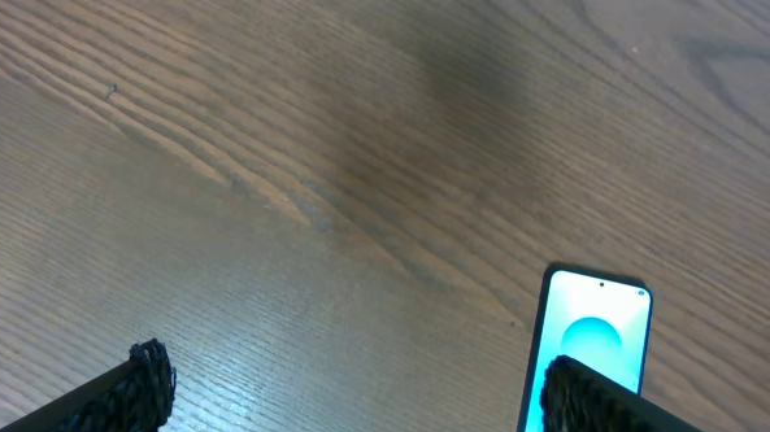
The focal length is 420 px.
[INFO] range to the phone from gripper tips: 9.8 inches.
